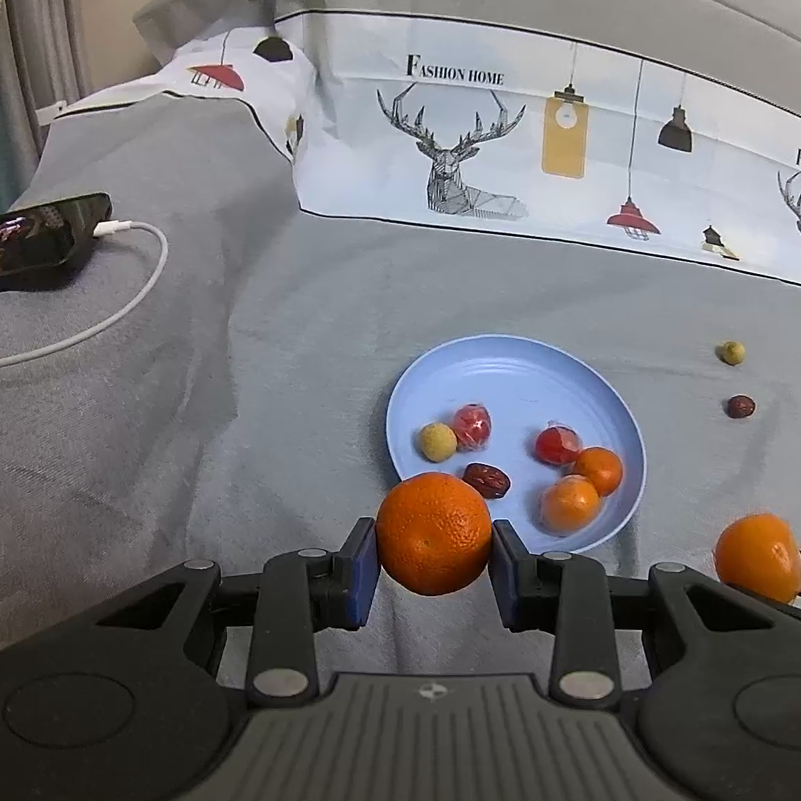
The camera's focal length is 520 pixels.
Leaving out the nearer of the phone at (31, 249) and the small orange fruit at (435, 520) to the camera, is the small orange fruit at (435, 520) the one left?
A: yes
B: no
B: no
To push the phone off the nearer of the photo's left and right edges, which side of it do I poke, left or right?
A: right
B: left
A: right
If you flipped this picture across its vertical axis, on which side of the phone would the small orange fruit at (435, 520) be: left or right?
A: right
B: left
B: left
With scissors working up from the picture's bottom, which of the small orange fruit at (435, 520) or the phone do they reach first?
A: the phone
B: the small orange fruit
B: the small orange fruit
